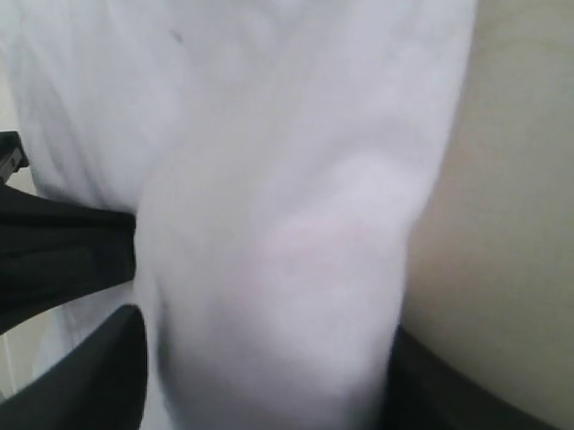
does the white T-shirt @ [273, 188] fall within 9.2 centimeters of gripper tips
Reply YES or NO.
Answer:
YES
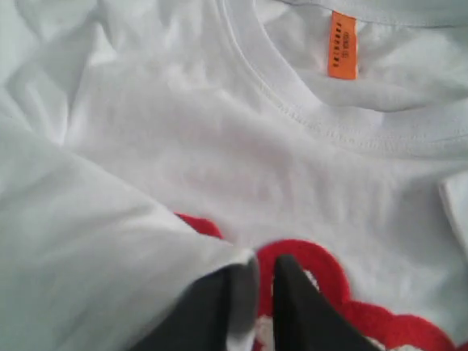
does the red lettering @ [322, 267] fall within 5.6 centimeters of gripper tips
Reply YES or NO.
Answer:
YES
